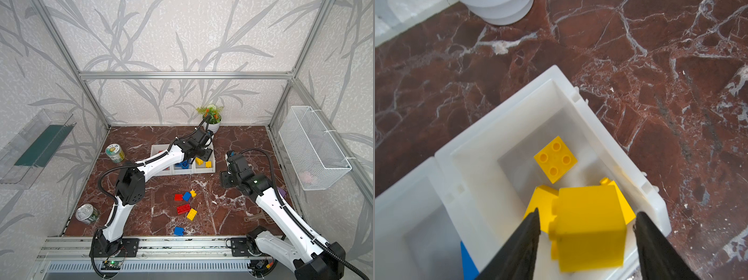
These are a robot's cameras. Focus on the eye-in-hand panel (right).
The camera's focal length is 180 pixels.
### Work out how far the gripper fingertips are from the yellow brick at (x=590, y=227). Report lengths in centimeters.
0.3 centimeters

